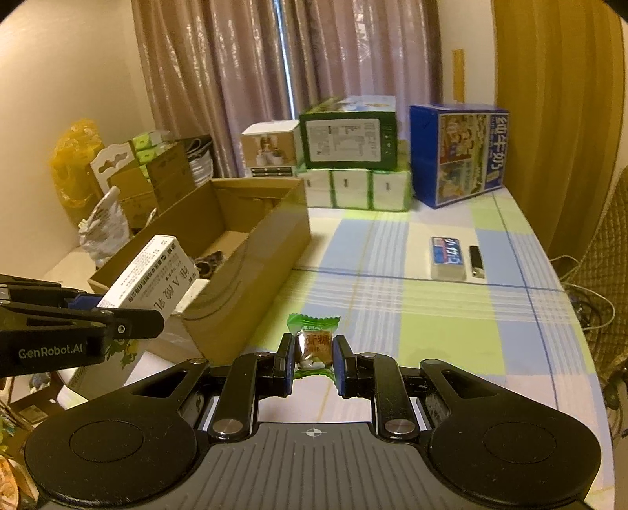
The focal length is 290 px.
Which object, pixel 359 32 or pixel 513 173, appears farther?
pixel 359 32

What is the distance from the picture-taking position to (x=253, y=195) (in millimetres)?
554

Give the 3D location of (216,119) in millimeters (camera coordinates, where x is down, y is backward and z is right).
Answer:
(-926, -1549, -589)

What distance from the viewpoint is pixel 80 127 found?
1.098 metres

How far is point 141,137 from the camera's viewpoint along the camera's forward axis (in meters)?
1.276

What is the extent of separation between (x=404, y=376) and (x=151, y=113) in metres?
2.259

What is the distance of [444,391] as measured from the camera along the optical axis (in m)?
0.068

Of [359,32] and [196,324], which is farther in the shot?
[359,32]

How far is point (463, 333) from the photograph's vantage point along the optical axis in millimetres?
368

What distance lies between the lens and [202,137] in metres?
1.588

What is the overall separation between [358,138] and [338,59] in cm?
110.4

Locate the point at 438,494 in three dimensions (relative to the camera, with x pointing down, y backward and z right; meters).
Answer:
(0.038, -0.036, 0.022)

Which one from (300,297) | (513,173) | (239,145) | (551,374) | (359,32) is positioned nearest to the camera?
(551,374)

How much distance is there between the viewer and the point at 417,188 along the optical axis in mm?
650

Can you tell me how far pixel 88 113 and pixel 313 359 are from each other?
2.031 m

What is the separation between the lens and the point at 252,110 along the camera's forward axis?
5.110 feet

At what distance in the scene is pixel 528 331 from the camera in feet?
1.131

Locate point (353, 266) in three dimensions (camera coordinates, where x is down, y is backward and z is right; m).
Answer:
(-0.009, -0.509, 0.069)

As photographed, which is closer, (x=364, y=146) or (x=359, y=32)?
(x=364, y=146)

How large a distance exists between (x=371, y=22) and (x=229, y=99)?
0.930 meters

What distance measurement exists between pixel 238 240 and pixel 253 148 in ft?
0.778

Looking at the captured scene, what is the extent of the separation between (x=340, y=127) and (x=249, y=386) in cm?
58.0

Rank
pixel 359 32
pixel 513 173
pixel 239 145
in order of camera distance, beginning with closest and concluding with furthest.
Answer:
1. pixel 513 173
2. pixel 359 32
3. pixel 239 145
